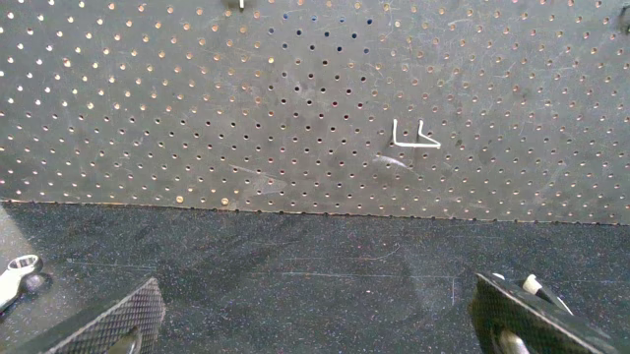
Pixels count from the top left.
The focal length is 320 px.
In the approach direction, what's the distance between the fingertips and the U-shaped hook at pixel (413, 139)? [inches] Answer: 10.3 in
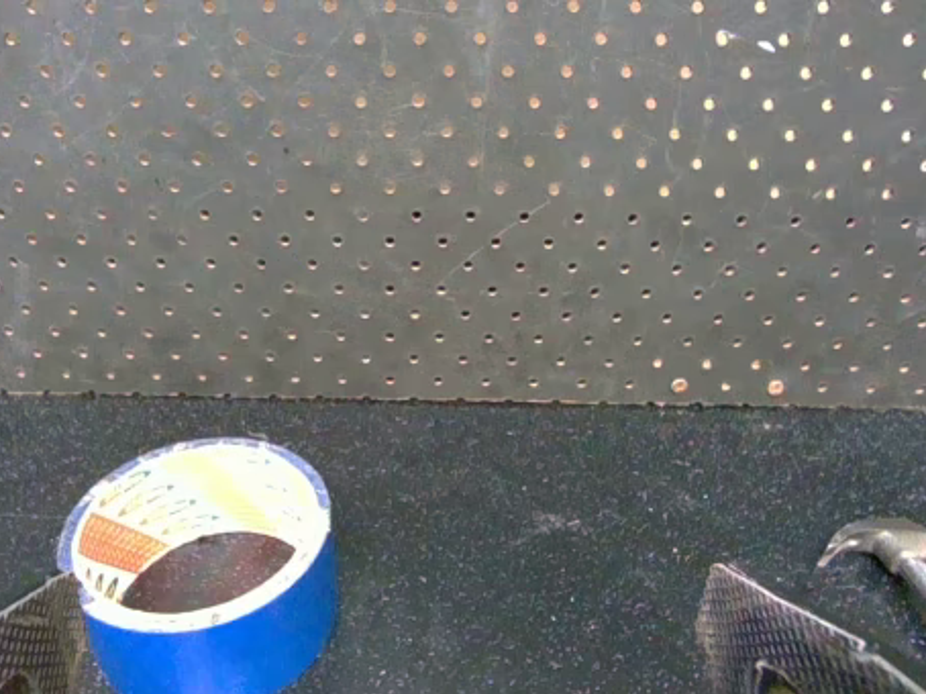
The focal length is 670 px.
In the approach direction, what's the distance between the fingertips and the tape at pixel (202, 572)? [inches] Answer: 5.0 in
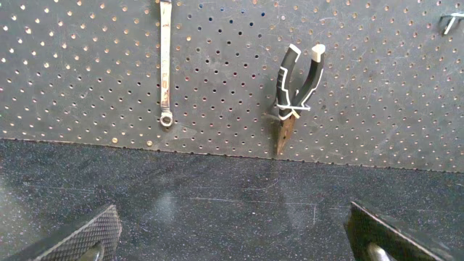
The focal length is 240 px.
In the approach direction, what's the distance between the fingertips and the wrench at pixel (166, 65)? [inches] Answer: 9.4 in
